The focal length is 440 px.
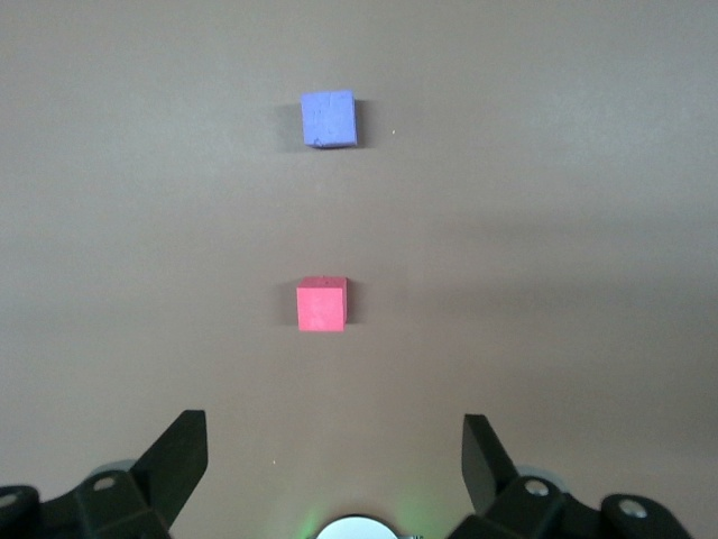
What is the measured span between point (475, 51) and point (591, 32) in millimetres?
144

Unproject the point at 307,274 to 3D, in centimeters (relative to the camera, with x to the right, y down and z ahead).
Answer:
(-7.7, 0.0, 61.3)

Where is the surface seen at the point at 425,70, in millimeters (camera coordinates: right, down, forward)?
(80, -259, 549)

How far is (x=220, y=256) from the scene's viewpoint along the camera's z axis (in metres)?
0.61

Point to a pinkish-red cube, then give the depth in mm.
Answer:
[321, 304], 561 mm

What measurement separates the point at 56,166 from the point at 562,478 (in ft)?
2.86

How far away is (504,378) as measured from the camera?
0.64 m

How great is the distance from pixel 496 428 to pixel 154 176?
613mm

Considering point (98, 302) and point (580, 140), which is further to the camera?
point (98, 302)

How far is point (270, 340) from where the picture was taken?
0.64 m

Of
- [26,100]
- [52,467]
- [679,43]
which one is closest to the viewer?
[679,43]

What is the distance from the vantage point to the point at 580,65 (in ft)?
1.78

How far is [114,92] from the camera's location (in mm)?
567

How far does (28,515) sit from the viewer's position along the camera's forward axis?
3.74 inches

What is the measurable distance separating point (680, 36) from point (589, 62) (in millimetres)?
110

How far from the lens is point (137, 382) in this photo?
0.66 m

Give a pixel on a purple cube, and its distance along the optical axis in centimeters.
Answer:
(328, 118), 51.0 centimeters

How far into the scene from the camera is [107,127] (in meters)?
0.58

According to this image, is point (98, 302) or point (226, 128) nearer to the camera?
point (226, 128)
